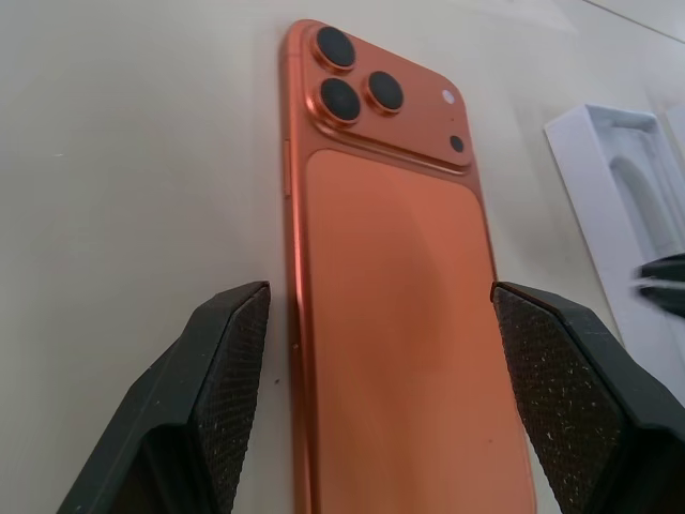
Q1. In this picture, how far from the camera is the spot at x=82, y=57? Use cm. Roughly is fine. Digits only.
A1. 10

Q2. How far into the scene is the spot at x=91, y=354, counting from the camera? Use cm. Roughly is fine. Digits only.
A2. 8

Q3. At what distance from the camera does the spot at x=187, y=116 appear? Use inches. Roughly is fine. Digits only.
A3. 4

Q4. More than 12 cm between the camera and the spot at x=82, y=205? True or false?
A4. false

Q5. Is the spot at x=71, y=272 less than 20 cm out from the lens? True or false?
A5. true

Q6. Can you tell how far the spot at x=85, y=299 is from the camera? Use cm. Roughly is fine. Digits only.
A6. 9

